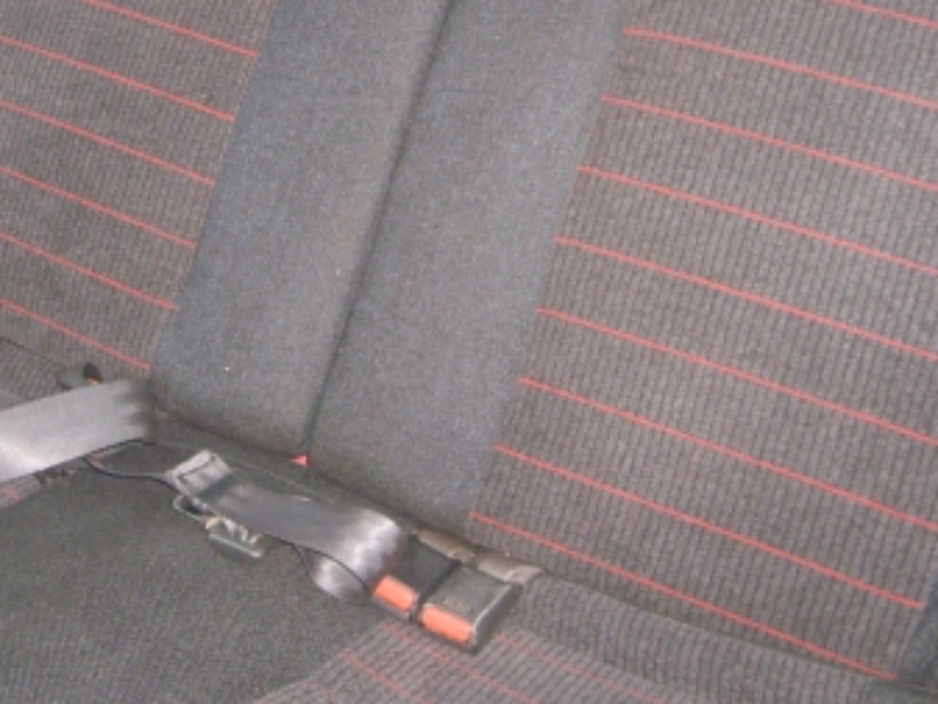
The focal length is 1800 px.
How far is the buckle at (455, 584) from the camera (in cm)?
123.2
